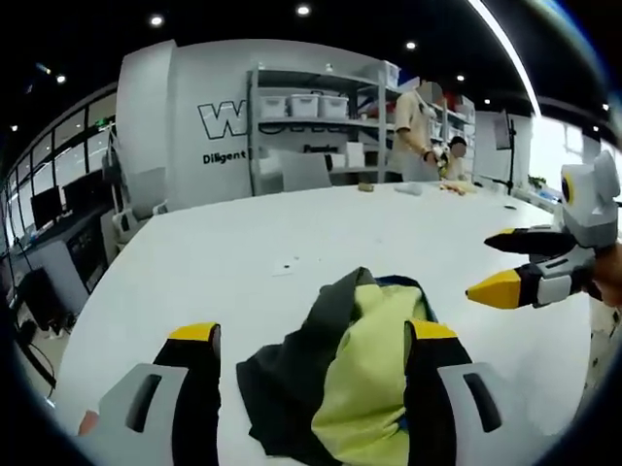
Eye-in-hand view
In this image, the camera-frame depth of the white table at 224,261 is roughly 15.7 inches.
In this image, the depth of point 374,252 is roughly 16.6 inches.
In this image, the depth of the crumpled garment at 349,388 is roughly 4.5 inches.
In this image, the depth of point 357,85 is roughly 82.3 inches.
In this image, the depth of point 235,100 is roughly 76.6 inches.
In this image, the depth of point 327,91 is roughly 92.0 inches.
